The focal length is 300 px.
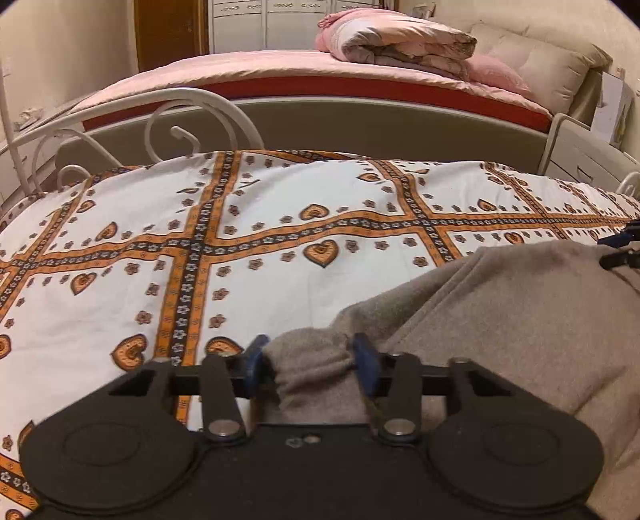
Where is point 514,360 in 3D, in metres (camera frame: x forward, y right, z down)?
(0.143, 0.121, 0.053)

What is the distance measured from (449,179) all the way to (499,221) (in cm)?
9.1

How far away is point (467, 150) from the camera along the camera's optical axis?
90.7cm

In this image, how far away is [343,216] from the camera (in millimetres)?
256

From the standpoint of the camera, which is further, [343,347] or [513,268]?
[513,268]

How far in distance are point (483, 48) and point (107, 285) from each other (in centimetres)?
207.1

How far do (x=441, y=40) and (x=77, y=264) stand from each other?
1.250m

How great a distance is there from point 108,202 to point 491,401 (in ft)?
1.204

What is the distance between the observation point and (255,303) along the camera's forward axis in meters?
0.190

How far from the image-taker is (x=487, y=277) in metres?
0.180

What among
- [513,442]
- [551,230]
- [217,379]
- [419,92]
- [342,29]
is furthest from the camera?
[342,29]

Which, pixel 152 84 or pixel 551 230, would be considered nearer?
pixel 551 230

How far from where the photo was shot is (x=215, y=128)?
2.521ft

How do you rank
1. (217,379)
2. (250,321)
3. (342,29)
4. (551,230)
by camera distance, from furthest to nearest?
(342,29)
(551,230)
(250,321)
(217,379)

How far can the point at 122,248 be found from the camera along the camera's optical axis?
219 millimetres

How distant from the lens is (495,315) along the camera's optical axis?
164 millimetres

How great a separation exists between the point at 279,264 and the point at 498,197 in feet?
0.954

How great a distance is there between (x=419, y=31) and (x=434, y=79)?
0.224 m

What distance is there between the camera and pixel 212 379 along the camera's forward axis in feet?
0.268

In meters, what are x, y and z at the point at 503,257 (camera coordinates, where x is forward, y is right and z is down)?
(0.188, 0.141, -0.011)

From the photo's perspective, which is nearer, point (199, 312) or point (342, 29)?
point (199, 312)

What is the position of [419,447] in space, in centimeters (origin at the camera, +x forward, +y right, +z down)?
(5.4, 2.3, 3.8)

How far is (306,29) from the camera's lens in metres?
2.573
